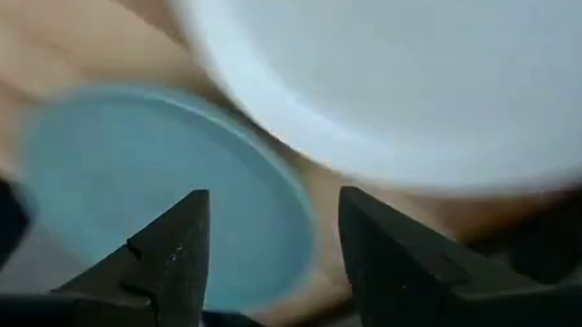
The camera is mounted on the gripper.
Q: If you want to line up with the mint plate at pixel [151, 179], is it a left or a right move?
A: left
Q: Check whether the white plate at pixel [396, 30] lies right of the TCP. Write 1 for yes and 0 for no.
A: 1
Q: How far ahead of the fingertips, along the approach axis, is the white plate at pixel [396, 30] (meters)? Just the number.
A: 0.061
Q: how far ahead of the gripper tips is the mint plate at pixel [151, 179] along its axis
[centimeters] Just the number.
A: 12.3
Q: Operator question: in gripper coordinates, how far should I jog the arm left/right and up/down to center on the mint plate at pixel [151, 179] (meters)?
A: 0.058 to the left, 0.054 down
